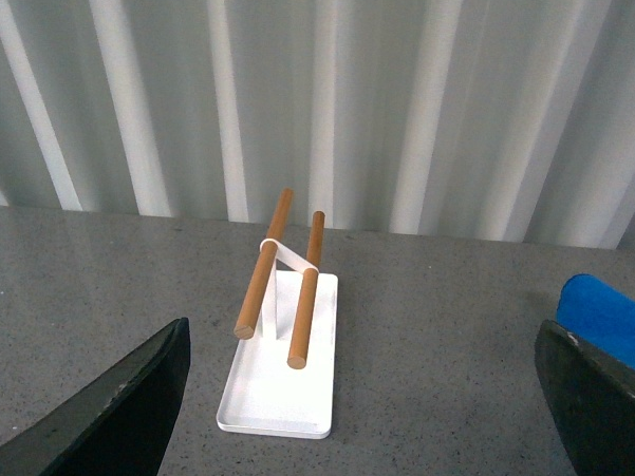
how far between the surface at 470,293 and the surface at 414,308
Options: 4.3 centimeters | 9.2 centimeters | 19.9 centimeters
9.2 centimeters
In the actual world, the surface at 300,82 is how far from the surface at 216,357?
Options: 69.4 centimeters | 38.9 centimeters | 21.8 centimeters
38.9 centimeters
depth of the surface at 470,228
Options: 24.3 centimeters | 14.3 centimeters | 41.2 centimeters | 70.0 centimeters
70.0 centimeters
Depth estimate for the surface at 627,58, please.
Options: 55.4 centimeters | 106.3 centimeters
55.4 centimeters
From the camera, how far is the surface at 339,473?
Options: 13.1 centimeters | 21.3 centimeters | 34.4 centimeters | 8.1 centimeters
34.4 centimeters
Where along the depth axis is the surface at 216,357, counting from the camera?
Options: 22.3 centimeters | 44.8 centimeters
44.8 centimeters
